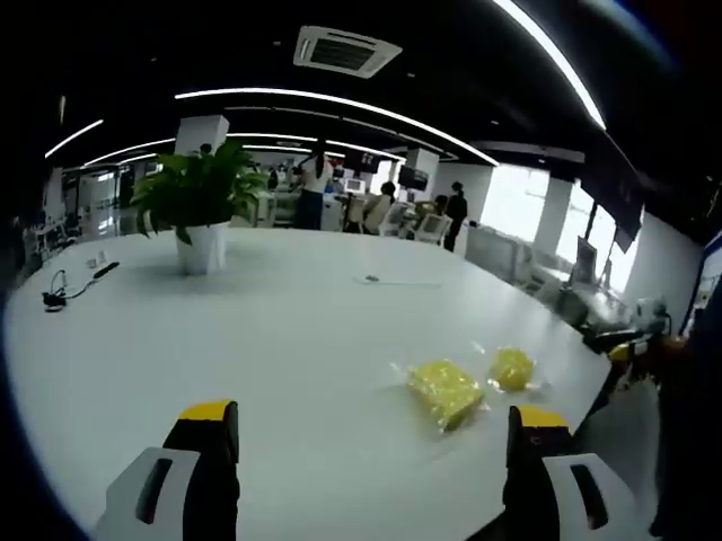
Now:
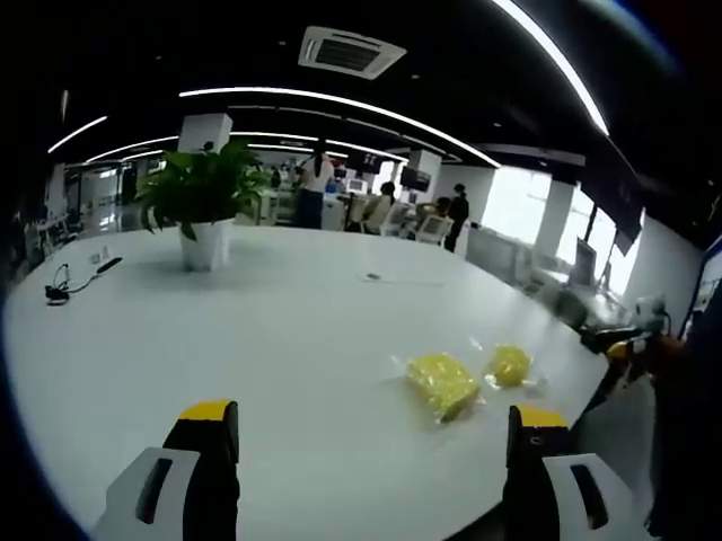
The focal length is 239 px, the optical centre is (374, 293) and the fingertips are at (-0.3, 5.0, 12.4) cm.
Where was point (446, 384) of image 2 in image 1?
[448, 392]
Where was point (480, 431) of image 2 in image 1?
[482, 437]
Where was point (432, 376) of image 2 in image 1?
[434, 384]
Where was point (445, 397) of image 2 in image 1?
[447, 405]
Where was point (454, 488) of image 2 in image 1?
[458, 498]
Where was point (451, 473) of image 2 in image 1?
[455, 483]
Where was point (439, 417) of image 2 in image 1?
[443, 426]
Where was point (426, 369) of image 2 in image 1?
[429, 376]
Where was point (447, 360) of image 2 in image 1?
[449, 365]
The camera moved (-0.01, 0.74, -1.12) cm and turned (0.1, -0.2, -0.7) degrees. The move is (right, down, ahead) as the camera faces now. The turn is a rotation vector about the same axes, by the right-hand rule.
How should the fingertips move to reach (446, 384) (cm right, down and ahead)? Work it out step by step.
In image 1: (448, 392)
Lens distortion: small
Corrected for the turn = (448, 392) rotated by (-0.1, 0.2, 0.7) degrees = (448, 393)
Parallax in y = 393 - 384 = 9 px, too small to triangulate
Depth ~ 28.5 cm
Right of the camera ~ 9.4 cm
Down from the camera ~ 12.0 cm
From the fingertips = (right, down, depth) - fingertips = (9.4, 12.0, 28.5) - (-0.3, 5.0, 12.4) = (9.7, 7.0, 16.1) cm
If I closed now, would that point be between the fingertips? no
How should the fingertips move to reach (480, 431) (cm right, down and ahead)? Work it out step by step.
In image 1: (482, 437)
Lens distortion: too large to triangulate
Depth ~ 25.9 cm
Right of the camera ~ 14.2 cm
Down from the camera ~ 18.6 cm
From the fingertips = (right, down, depth) - fingertips = (14.2, 18.6, 25.9) - (-0.3, 5.0, 12.4) = (14.5, 13.6, 13.5) cm
If I closed now, would that point be between the fingertips? no
